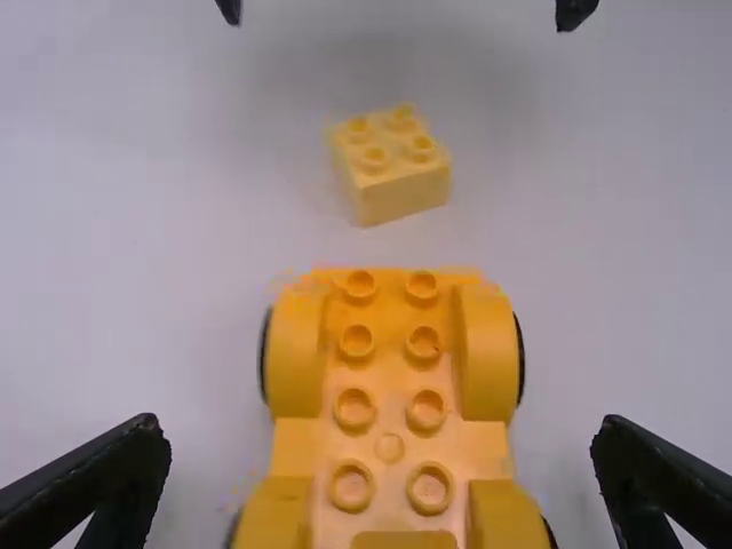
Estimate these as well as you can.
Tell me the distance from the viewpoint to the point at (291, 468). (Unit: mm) about 94 mm
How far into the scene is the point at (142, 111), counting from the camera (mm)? about 196 mm
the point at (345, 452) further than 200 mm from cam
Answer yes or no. no
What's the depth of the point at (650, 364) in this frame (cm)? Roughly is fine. about 13 cm
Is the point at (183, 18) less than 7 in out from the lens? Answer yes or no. no
